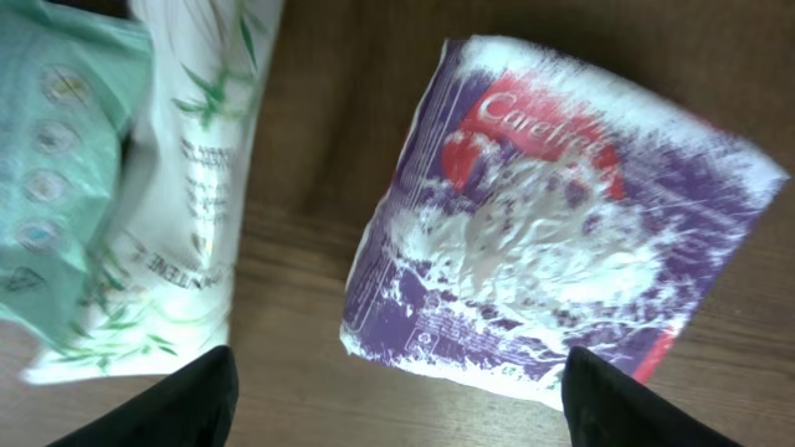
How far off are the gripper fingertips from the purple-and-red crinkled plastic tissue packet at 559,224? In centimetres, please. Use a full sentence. The gap from the gripper tips to the purple-and-red crinkled plastic tissue packet at 559,224 is around 7 centimetres.
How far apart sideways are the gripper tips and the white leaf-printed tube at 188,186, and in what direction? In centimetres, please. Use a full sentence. To line the gripper up with the white leaf-printed tube at 188,186, it needs to move 7 centimetres to the left.
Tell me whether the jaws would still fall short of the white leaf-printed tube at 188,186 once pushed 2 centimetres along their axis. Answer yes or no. Yes
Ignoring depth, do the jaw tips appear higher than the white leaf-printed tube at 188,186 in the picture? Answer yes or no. No.
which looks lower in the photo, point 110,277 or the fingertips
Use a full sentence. In the photo, the fingertips appear lower than point 110,277.
